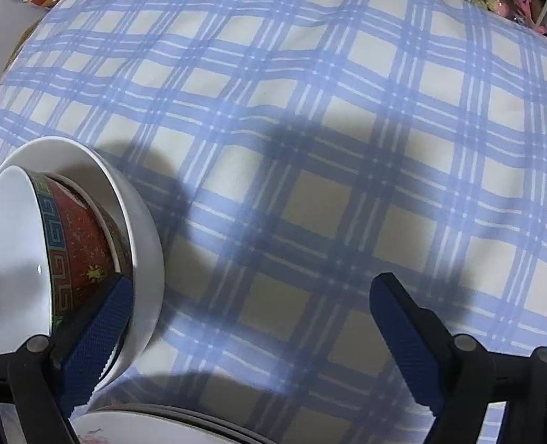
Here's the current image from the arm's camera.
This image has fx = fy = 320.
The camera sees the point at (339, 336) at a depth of 5.7 inches.
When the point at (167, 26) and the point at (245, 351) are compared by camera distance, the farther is the point at (167, 26).
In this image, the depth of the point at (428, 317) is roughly 3.3 inches.
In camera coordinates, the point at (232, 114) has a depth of 7.1 inches.
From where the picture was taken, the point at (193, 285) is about 6.2 inches away.
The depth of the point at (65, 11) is 10.8 inches.
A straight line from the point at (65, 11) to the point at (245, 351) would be 16.5 inches long.
